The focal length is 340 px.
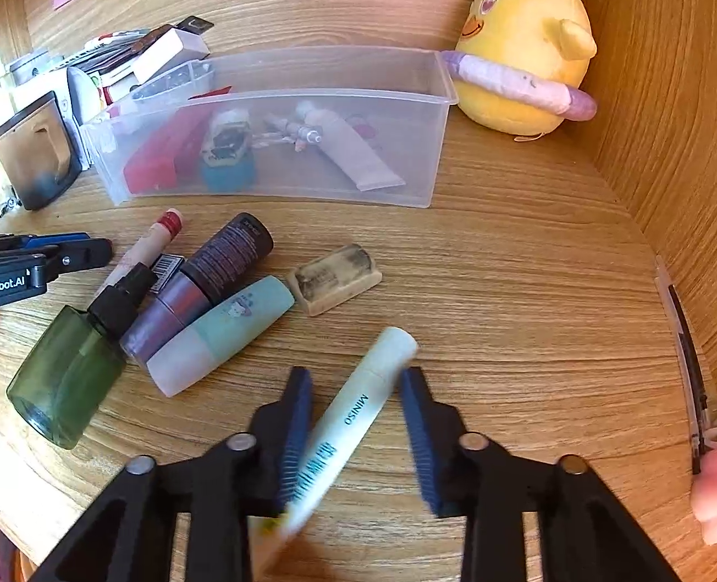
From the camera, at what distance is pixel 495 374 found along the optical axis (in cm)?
13.0

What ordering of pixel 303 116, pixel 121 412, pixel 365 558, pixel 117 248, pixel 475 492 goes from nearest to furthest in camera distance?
pixel 475 492, pixel 365 558, pixel 121 412, pixel 303 116, pixel 117 248

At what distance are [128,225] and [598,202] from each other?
36.0 cm

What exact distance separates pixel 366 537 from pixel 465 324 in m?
0.098

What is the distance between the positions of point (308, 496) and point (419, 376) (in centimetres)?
5.4

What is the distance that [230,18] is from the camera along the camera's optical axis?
29.2 centimetres

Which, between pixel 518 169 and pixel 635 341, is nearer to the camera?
pixel 635 341

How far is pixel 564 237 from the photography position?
0.612 ft

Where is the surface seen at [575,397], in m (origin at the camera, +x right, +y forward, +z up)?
(0.094, 0.120, -0.046)

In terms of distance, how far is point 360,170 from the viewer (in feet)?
0.612

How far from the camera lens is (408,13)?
28.8cm

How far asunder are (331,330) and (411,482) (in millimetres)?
72

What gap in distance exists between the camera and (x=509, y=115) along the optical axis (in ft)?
0.770

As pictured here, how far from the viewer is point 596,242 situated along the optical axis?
184mm

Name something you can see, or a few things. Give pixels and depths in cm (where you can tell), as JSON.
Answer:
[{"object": "purple-black bottle", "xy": [206, 287], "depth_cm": 13.9}, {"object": "pink-ended pen", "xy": [690, 369]}, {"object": "wooden side wall", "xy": [716, 149]}, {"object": "yellow chick plush", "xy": [524, 40], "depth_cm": 18.5}, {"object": "white tube", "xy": [353, 149], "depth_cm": 17.6}, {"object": "mint bottle", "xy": [222, 336], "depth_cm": 12.9}]

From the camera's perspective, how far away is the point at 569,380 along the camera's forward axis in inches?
4.95

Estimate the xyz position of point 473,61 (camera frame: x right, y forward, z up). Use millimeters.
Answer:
(88, 204, 175)

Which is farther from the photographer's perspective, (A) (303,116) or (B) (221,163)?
(B) (221,163)
